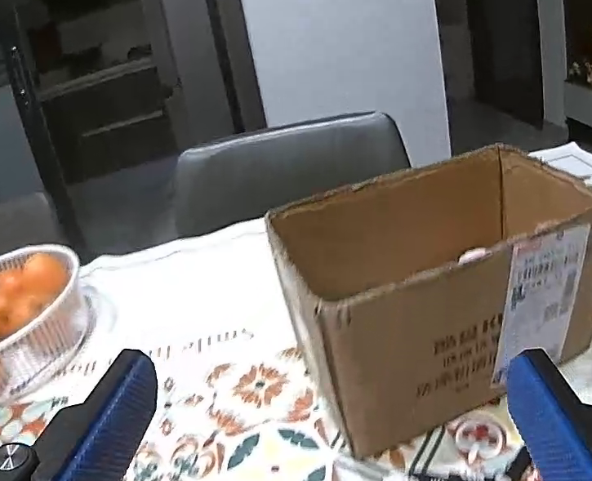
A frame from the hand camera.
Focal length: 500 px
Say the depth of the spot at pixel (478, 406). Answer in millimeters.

Its depth is about 360 mm.

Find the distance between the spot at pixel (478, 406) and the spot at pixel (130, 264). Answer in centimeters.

Roughly 52.3 cm.

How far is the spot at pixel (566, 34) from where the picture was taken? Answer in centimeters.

It's 222.5 cm away.

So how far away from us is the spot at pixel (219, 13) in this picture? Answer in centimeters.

About 133.5 cm.

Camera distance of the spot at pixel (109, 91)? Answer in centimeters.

The depth is 312.8 cm.

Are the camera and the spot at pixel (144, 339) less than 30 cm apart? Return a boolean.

False

